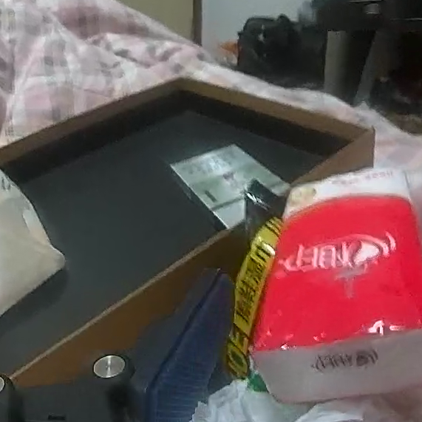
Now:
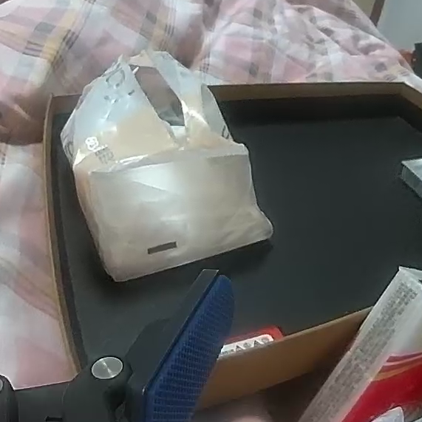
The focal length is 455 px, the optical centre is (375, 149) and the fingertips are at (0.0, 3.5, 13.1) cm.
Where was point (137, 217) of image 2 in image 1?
out of view
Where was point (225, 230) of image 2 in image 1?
[18, 271]
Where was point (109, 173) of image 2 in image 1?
out of view
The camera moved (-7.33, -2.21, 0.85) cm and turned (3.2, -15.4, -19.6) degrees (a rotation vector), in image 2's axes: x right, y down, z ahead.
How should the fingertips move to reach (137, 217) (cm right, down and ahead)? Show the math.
In image 1: out of view, so can't triangulate
Estimated depth ≈ 17.9 cm
Right of the camera ≈ -10.5 cm
Down from the camera ≈ 3.0 cm
From the fingertips = (right, down, depth) - fingertips = (-10.5, 3.0, 17.9) - (0.0, 3.5, 13.1) = (-10.5, -0.5, 4.8) cm
If I closed now, would that point be between the fingertips? no
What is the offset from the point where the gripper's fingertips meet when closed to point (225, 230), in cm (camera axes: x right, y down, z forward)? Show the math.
In image 1: (18, 271)
Lens distortion: too large to triangulate
Estimated depth ≈ 21.4 cm
Right of the camera ≈ -7.4 cm
Down from the camera ≈ 4.0 cm
From the fingertips = (right, down, depth) - fingertips = (-7.4, 4.0, 21.4) - (0.0, 3.5, 13.1) = (-7.4, 0.5, 8.3) cm
If I closed now, would that point be between the fingertips? no
